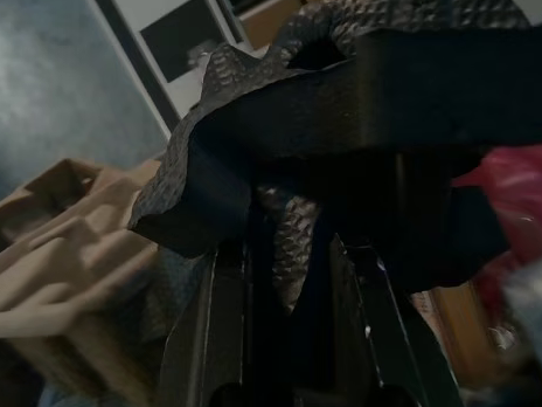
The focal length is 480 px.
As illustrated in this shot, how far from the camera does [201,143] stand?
9.3 cm

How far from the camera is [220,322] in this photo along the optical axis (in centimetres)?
7.5

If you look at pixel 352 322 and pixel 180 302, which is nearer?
pixel 352 322

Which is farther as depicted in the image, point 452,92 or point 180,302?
point 180,302

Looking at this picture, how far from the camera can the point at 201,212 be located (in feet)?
0.30

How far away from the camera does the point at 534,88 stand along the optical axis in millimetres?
75

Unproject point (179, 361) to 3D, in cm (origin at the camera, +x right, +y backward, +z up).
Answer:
(-1.4, -7.2, -2.3)

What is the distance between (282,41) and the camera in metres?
0.10

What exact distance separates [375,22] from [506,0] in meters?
0.02

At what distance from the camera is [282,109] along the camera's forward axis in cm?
9.0

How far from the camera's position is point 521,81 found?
0.07 metres

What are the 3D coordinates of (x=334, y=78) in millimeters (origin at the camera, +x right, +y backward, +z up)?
(11, -84, 22)

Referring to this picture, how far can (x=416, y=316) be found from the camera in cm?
7.9

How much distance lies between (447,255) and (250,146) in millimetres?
47

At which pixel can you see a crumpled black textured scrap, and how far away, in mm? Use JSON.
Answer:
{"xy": [351, 105], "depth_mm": 84}
